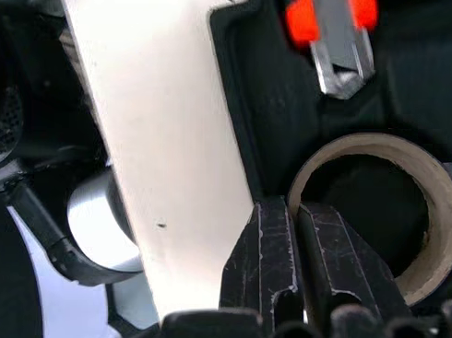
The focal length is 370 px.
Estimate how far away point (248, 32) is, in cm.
11.6
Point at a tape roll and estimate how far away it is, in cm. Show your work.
Position in the image: (99, 226)
Opposite edges: (85, 181), (114, 269)
Size in the image = √((114 - 85)² + (269 - 181)²) = 93 px
Real size ≈ 7.0 cm
Distance = focal length · real size / size in the image = 370 · 7.0 / 93 = 27.8 cm
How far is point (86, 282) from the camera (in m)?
0.288
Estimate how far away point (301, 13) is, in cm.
11.1
